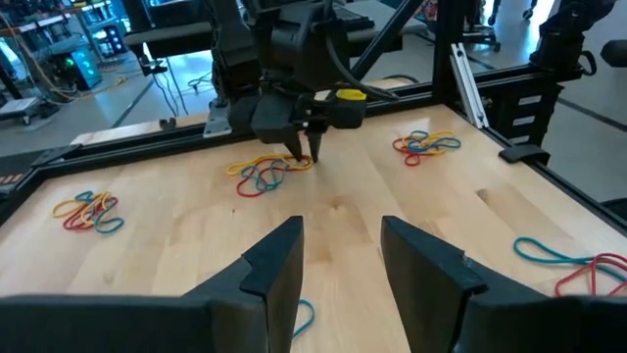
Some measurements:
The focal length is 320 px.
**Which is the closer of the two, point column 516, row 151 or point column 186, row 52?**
point column 516, row 151

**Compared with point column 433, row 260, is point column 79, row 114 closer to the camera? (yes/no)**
no

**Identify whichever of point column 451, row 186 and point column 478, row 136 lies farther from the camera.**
point column 478, row 136

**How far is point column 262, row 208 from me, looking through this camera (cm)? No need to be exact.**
41

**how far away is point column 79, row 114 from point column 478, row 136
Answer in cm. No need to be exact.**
404

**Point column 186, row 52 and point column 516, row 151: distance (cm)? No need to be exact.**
82

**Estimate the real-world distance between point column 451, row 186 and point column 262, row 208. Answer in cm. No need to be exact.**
24

